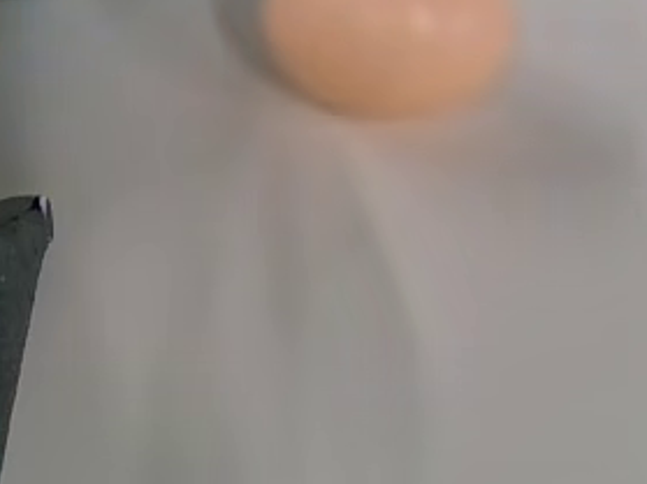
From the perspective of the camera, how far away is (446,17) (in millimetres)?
167

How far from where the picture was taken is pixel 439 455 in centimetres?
15.0

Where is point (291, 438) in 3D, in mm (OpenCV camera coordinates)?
(-5, 31, 149)

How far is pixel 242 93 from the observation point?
19.0cm

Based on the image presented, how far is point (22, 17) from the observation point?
0.197m

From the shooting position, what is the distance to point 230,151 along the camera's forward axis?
18.1 cm

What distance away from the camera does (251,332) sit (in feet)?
0.522

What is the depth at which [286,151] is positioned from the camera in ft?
0.599

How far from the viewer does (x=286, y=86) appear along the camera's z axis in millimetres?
193

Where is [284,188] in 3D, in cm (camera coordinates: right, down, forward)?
(-0.8, -1.1, 17.7)

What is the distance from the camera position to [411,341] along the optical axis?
16.2 centimetres
